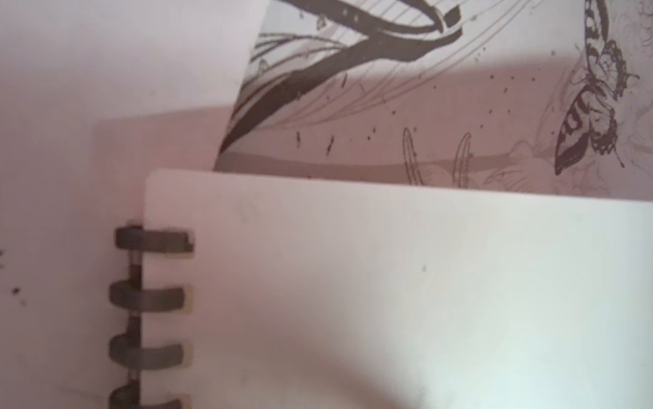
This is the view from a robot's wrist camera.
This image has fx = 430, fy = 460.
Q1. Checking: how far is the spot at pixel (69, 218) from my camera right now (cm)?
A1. 7.6 cm

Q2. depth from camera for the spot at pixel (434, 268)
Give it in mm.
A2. 90 mm

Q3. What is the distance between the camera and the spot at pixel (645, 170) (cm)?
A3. 24.5 cm

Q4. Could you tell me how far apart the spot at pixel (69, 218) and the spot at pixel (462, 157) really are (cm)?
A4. 12.3 cm

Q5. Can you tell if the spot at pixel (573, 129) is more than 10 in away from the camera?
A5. no

